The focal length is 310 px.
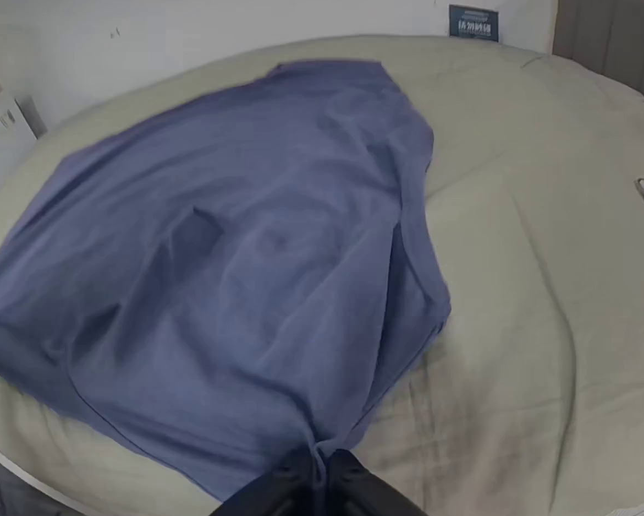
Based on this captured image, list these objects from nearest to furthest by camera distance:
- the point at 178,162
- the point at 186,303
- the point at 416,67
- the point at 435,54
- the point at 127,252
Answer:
the point at 186,303, the point at 127,252, the point at 178,162, the point at 416,67, the point at 435,54

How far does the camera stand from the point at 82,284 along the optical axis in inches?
8.72

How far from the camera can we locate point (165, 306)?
0.19m

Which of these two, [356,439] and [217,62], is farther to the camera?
[217,62]

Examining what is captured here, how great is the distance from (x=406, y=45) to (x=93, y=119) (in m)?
0.91

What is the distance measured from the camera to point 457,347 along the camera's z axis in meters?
0.15

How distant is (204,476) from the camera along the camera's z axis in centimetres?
11.9

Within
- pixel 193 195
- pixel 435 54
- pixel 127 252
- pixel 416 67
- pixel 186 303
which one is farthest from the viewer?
pixel 435 54

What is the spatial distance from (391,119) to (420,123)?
0.099 ft

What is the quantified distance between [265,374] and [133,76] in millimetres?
1407

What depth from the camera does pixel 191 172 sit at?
0.975 ft

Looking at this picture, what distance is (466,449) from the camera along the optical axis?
0.12 m

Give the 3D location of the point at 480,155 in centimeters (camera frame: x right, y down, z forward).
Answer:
(14.8, -10.4, 26.8)

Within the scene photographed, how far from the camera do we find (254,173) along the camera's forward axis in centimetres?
27.0

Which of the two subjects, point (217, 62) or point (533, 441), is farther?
point (217, 62)

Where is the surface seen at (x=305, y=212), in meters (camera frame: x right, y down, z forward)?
(-0.012, -0.033, 0.222)

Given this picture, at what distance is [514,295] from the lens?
16.6 cm

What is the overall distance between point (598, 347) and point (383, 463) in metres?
0.15

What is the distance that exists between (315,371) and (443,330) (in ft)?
0.24

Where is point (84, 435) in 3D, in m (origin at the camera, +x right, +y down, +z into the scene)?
(-0.157, 0.106, 0.141)

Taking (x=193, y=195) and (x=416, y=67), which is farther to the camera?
(x=416, y=67)

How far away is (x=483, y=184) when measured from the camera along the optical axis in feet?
0.78

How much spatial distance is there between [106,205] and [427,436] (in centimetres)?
37.2
